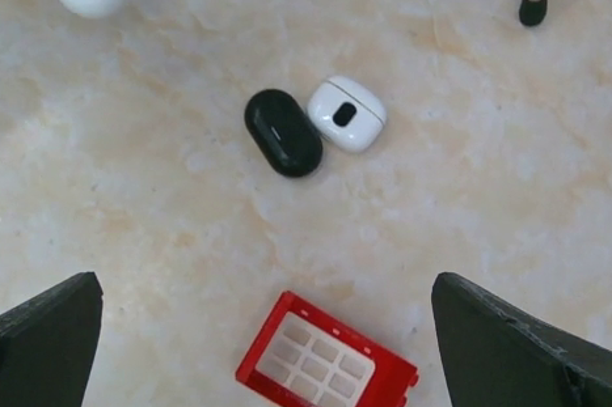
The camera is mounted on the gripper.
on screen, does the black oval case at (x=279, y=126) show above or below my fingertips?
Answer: above
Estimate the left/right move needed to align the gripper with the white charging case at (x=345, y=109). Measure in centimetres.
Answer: right by 4.8
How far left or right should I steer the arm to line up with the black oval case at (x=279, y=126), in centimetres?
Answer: right by 0.3
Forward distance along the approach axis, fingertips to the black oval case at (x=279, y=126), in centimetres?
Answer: 21.0
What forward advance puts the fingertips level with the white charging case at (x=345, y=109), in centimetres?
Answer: 22.3
